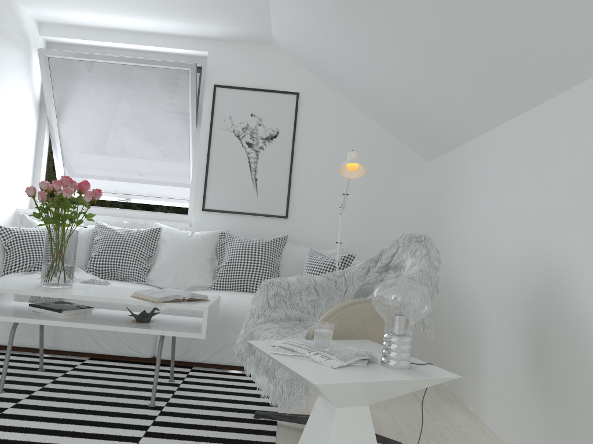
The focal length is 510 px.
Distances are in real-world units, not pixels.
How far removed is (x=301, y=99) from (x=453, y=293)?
204cm

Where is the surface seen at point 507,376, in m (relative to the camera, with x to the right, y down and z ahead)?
(1.03, 0.75, 2.50)

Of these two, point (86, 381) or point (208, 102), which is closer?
point (86, 381)

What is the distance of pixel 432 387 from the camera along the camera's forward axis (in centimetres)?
333

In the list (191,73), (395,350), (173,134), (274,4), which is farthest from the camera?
(173,134)

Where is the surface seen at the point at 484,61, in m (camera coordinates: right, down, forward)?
(0.88, -0.75, 2.41)

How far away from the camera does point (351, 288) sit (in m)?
2.65

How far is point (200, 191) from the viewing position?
4315 millimetres

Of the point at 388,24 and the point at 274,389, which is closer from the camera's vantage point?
the point at 274,389

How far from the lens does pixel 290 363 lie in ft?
5.04

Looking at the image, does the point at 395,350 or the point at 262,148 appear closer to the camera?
the point at 395,350

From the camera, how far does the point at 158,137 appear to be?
4.55 metres

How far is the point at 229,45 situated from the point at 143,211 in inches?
63.2

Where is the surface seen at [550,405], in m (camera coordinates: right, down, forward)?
(1.03, 0.75, 2.09)

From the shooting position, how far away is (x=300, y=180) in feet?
14.2

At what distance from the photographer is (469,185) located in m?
3.29

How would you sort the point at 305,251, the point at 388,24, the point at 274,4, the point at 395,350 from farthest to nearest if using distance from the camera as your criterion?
the point at 305,251
the point at 274,4
the point at 388,24
the point at 395,350

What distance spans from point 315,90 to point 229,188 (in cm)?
110

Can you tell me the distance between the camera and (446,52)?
2.57 m

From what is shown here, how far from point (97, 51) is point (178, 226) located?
170cm

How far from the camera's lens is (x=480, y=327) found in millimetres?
2891

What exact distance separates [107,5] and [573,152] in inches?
132

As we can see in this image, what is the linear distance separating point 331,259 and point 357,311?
143cm
